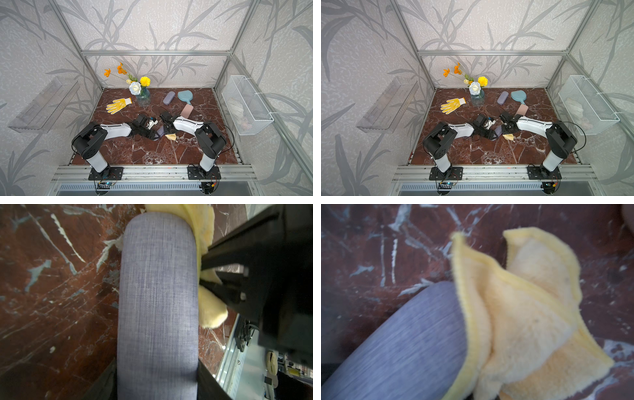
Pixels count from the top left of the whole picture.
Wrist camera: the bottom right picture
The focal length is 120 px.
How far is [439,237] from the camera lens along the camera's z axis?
95 millimetres

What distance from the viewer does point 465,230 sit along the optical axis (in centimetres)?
9.4

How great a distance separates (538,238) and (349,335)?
0.579 feet

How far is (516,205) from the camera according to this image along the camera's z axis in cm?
8.9

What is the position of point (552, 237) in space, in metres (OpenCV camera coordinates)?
(0.054, -0.044, 0.089)

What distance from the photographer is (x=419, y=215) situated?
0.093 metres

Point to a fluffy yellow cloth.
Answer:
(525, 327)

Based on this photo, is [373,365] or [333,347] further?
[333,347]

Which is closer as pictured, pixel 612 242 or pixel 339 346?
pixel 612 242

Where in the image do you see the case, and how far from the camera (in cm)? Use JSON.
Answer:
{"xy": [392, 355], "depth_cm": 6.7}

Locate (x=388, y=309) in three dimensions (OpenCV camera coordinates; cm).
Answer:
(-7.7, 0.6, 10.7)

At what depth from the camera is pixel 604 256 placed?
0.093 meters

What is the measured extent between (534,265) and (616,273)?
7.3 cm

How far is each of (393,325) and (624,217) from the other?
171 mm

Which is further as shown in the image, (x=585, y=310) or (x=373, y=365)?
(x=585, y=310)

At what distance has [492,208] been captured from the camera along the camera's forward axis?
90mm

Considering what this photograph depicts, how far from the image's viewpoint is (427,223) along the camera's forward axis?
0.309 feet

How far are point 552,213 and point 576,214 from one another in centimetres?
1.7

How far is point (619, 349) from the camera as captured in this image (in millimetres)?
105
